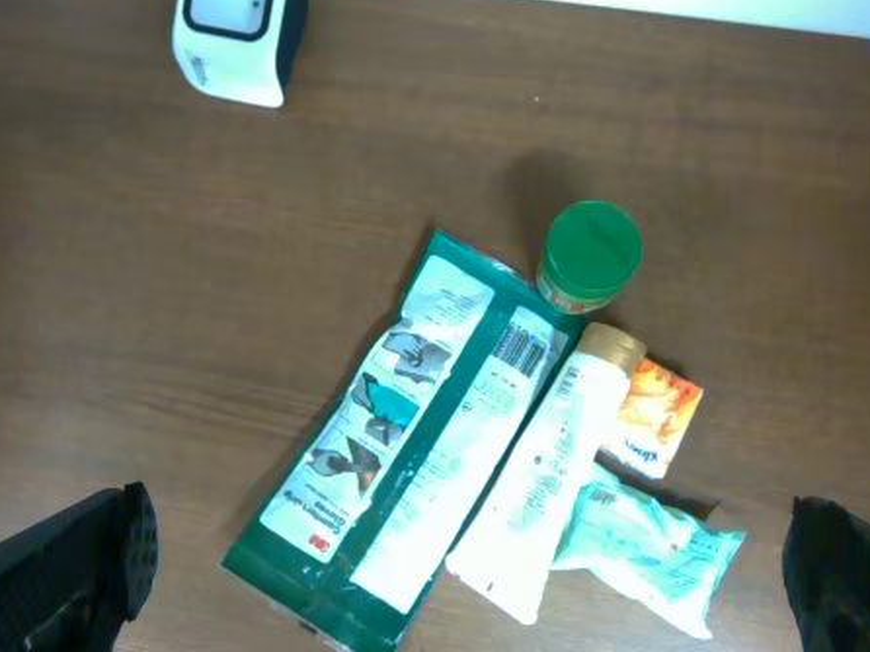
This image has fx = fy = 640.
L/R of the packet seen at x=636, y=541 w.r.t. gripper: Right.
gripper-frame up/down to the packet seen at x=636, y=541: Down 26.8 centimetres.
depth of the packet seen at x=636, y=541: 44.3 centimetres.
